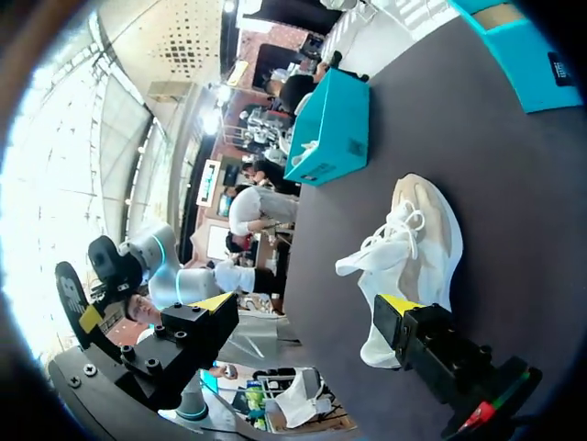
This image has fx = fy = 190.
**In terms of distance to the camera, which is greater: point x=338, y=356 or the shoe at x=415, y=241?**
point x=338, y=356

**Depth of point x=240, y=133 minus depth of point x=205, y=310?**
559.8 cm

**Let me know the depth of point x=249, y=339.**
93.0 cm

